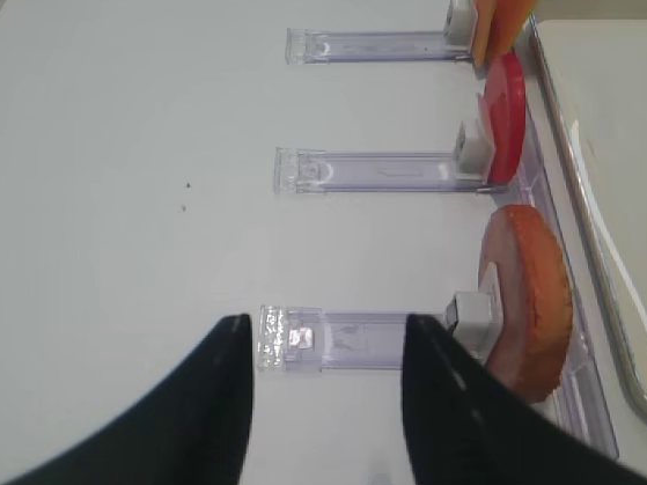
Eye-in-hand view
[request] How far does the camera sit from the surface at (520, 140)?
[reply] 34.5 cm.
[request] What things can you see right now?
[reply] I can see a white surface, three clear plastic strips, white blocks, a red disc, a brownish-orange disc, some orange pieces at the top, a pale metal-rimmed object and my black gripper fingers.
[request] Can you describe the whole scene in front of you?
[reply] I am looking at a white surface with three clear plastic strips lying across it, one beyond another. At the right end of each strip is a white block with something red, orange or brownish standing on edge against it. My black gripper fingers are in the foreground, and a pale, metal-rimmed object is along the right side.
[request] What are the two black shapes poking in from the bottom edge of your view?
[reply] They are the fingers of my gripper.
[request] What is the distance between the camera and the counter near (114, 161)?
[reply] 43.7 cm.
